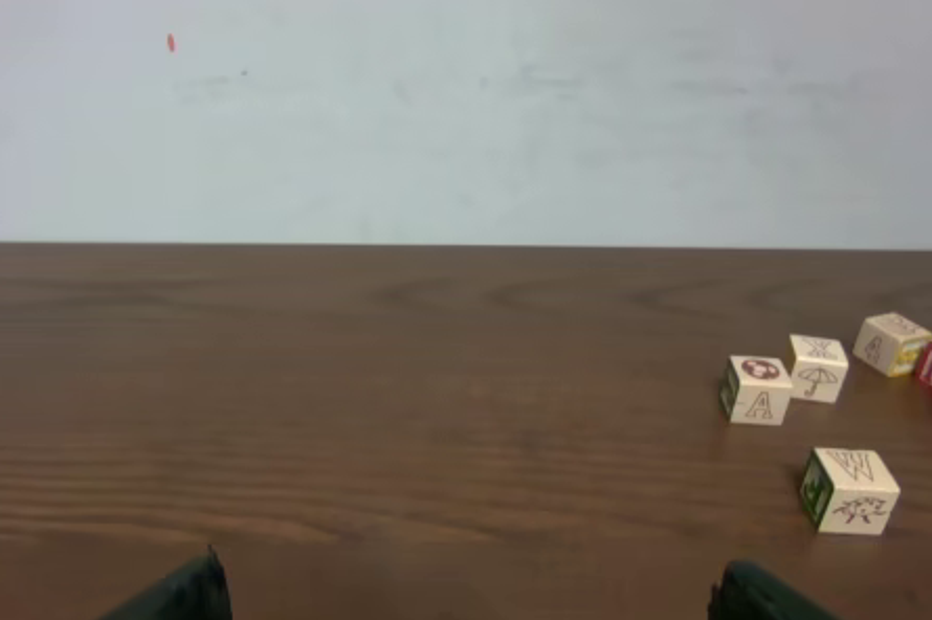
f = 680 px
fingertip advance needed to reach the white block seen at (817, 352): 30 cm.
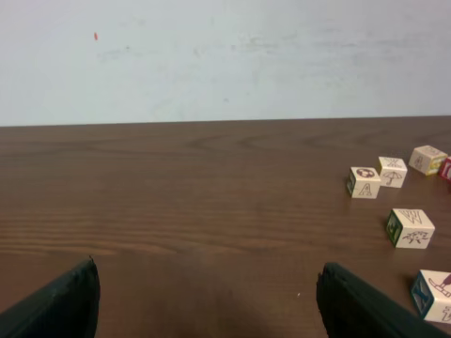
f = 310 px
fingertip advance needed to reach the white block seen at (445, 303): 9 cm.
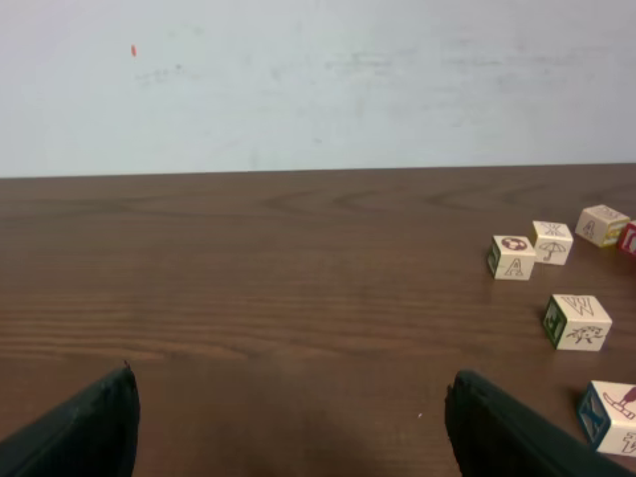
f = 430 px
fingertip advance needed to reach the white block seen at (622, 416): 10 cm.
